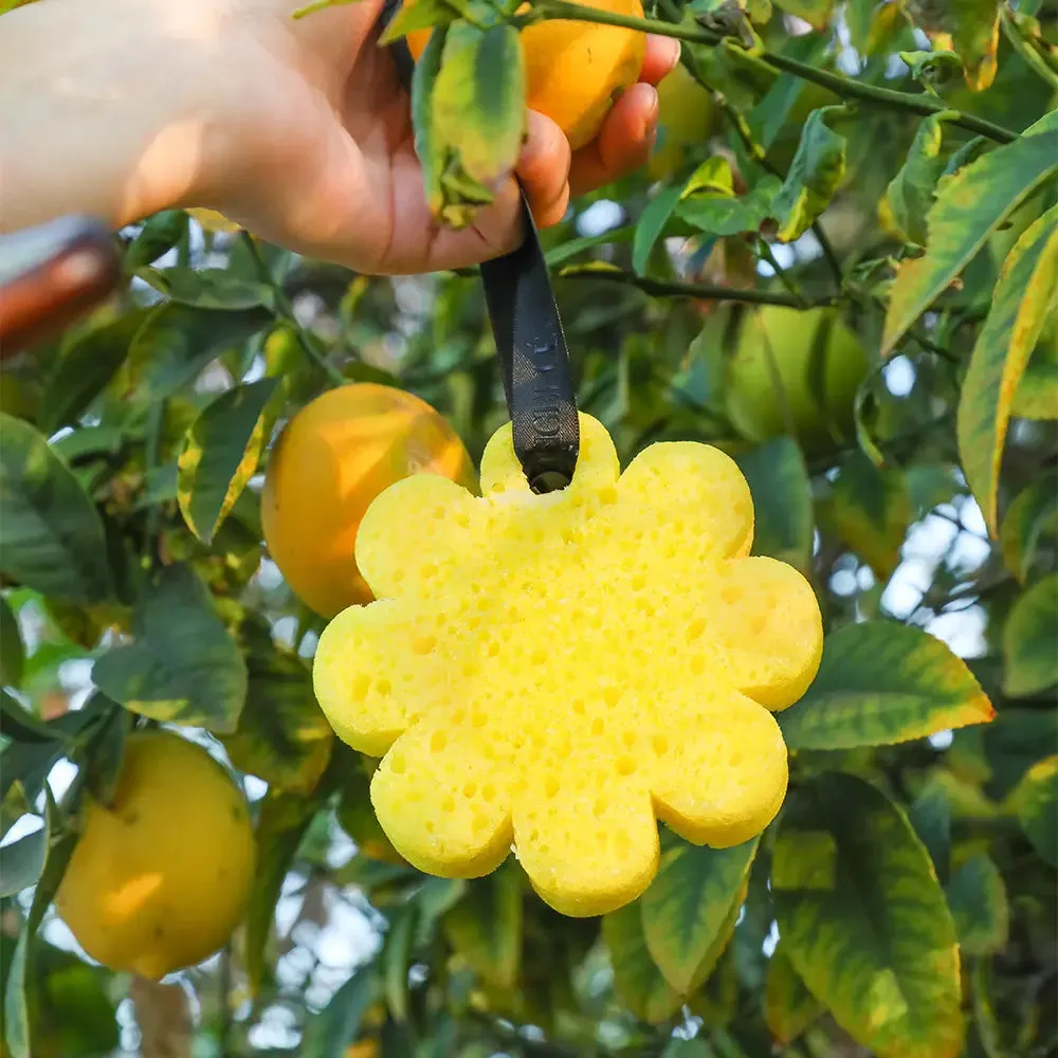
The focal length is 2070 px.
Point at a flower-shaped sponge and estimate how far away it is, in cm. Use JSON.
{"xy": [568, 669], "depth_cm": 46.8}
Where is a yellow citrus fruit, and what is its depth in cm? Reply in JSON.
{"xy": [160, 861], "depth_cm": 66.4}
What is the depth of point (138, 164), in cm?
48.5
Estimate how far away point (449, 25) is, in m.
0.467
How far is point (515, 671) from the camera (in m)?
0.470
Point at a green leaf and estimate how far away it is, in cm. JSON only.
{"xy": [882, 691], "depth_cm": 57.1}
